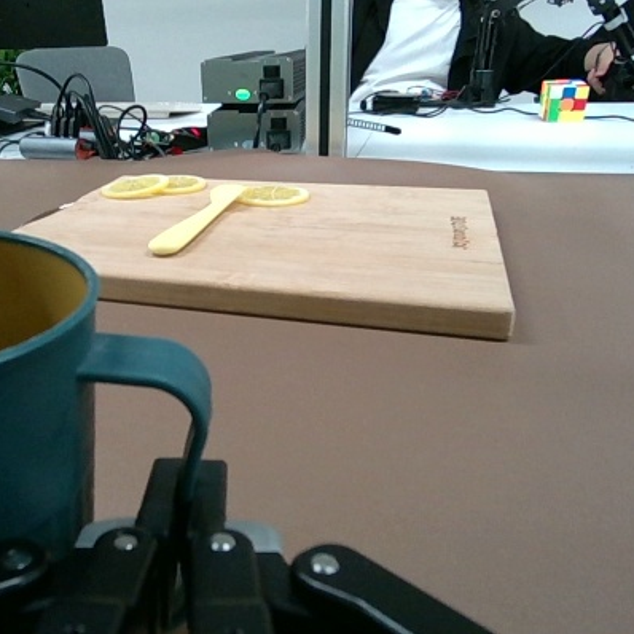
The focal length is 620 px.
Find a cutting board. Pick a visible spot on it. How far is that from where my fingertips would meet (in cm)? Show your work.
Where the fingertips would meet: at (189, 519), depth ≈ 16.4 cm
Cutting board: at (362, 255), depth ≈ 37.2 cm
Ahead = object depth - fingertip depth = 37.2 - 16.4 = 20.8 cm
Right of the fingertips ≈ 9.1 cm
Down from the fingertips ≈ -8.0 cm
Straight-line distance = sqrt(ahead^2 + right^2 + down^2) = sqrt(20.8^2 + 9.1^2 + (-8.0)^2) = 24.1 cm
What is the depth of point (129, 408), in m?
0.260
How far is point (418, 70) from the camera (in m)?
1.464
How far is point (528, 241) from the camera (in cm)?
43.4
